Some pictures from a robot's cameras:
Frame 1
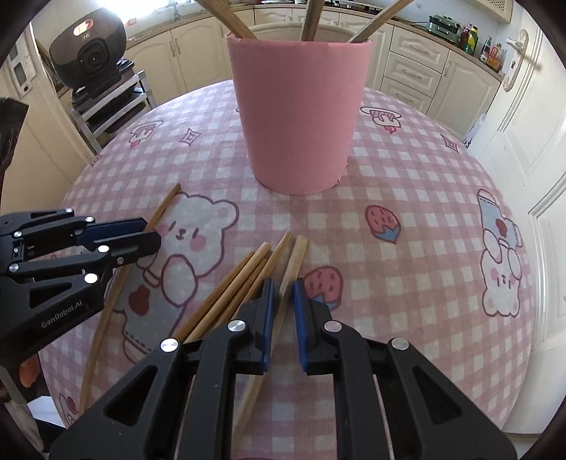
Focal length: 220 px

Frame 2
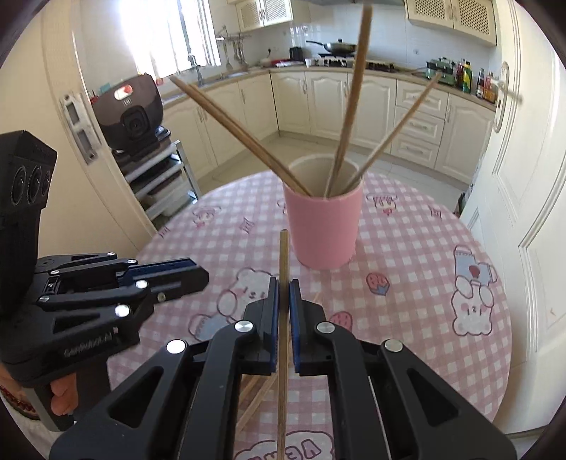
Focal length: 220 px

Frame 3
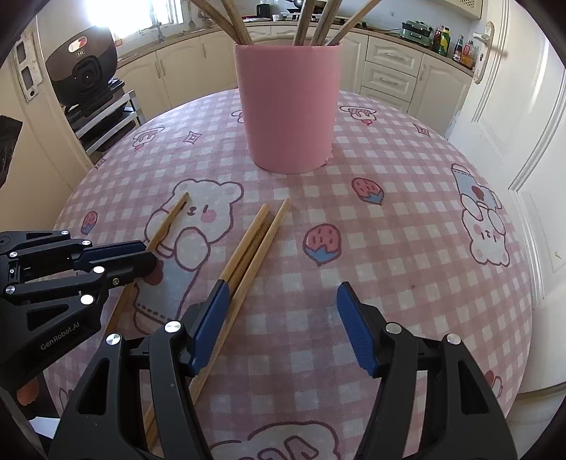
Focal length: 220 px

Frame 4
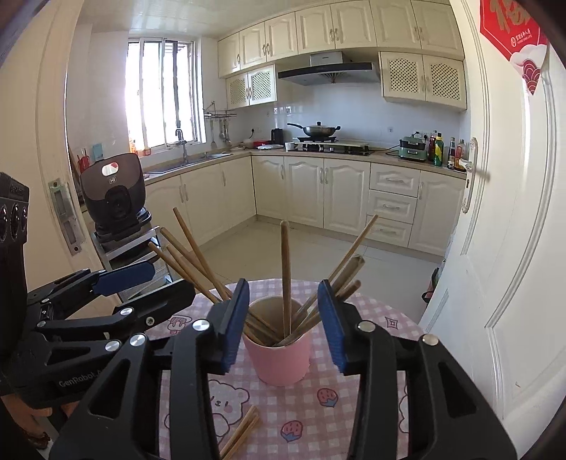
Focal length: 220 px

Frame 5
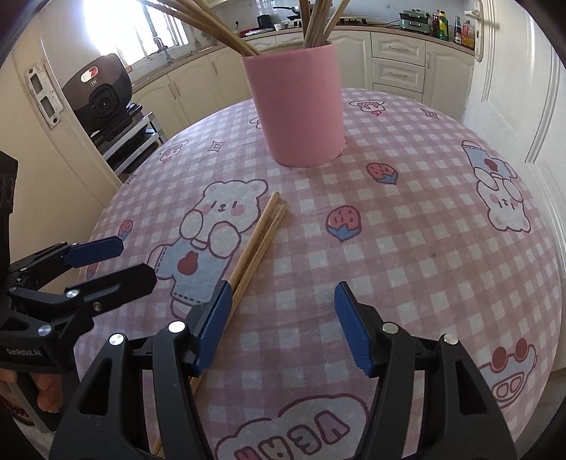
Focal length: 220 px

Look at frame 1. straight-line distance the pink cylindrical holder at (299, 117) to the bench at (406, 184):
4.6 inches
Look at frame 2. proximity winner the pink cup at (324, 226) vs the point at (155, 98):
The pink cup at (324, 226)
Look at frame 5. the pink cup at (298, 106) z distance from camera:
5.8 inches
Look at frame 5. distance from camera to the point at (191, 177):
8.8 inches
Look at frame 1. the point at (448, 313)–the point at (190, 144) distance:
10.4 inches
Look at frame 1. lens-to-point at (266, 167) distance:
5.7 inches
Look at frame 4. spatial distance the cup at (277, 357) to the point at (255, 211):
87.5 inches
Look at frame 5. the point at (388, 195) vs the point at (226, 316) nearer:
The point at (226, 316)
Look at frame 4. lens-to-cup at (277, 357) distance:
7.9 inches
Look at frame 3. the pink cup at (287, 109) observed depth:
5.2 inches
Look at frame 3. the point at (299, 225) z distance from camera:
6.0 inches
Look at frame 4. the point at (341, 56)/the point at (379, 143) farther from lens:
The point at (379, 143)
